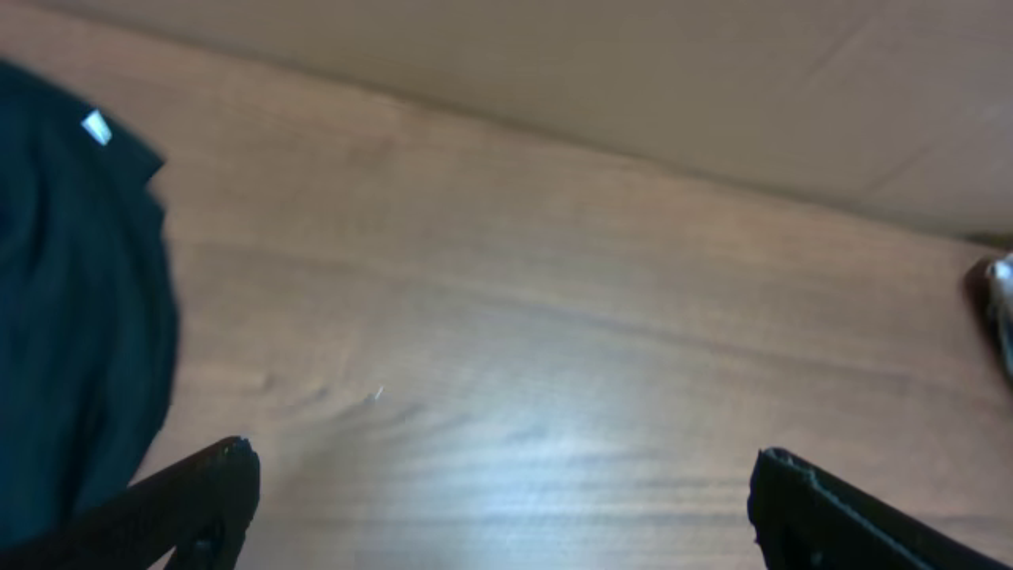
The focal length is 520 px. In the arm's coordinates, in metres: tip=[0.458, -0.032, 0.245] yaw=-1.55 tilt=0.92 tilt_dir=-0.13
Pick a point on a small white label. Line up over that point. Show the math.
Small white label: pixel (92, 124)
Where the gripper would land: (426, 514)
Gap right in the image ≈ -0.260 m
Gap up in the image ≈ 0.254 m
Image right, in the arm's axes = (cos(yaw), sin(yaw)) = (cos(-1.55), sin(-1.55)) = (0.021, -1.000)
Image up, in the arm's axes = (-sin(yaw), cos(yaw)) = (1.000, 0.021)
Move = gap right × image right + gap up × image up = -0.260 × (0.021, -1.000) + 0.254 × (1.000, 0.021) = (0.249, 0.265) m
Target = tip + move = (0.458, -0.032) + (0.249, 0.265) = (0.707, 0.233) m
Length of the move = √(0.249² + 0.265²) = 0.364 m
Lined up before moving (within 0.02 m)? 0.364 ≥ 0.02, so no
